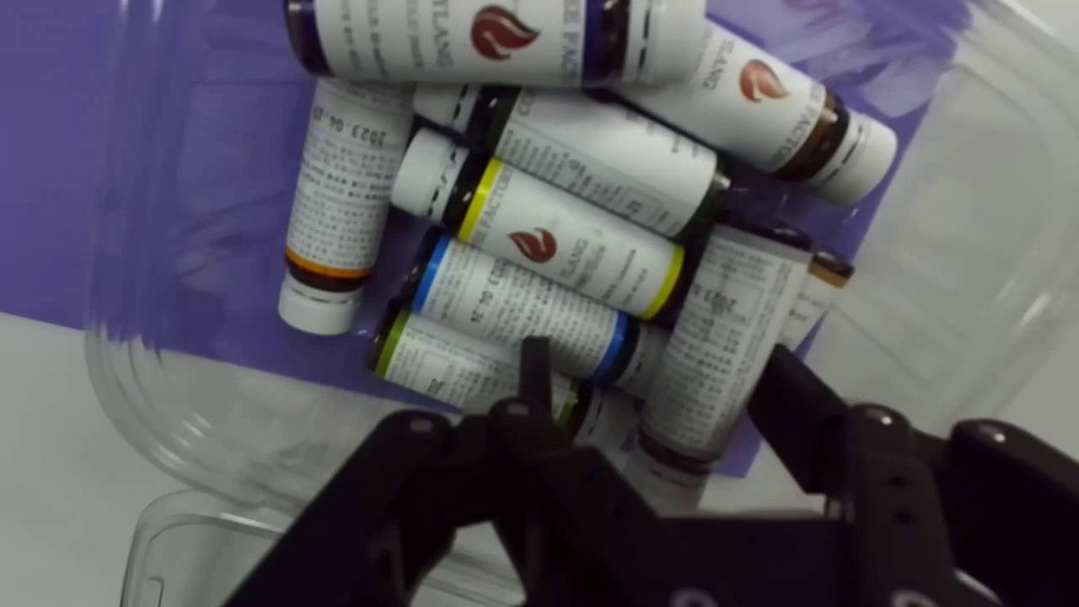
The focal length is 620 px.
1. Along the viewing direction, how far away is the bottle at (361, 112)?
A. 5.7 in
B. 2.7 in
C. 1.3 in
A
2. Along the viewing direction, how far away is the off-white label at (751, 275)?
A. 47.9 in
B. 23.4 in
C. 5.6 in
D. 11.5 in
C
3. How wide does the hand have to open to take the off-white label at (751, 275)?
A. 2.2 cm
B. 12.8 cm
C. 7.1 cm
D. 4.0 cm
A
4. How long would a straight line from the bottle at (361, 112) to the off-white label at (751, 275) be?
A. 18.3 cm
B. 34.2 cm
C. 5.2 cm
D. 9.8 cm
D
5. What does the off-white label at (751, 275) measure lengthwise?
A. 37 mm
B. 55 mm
B
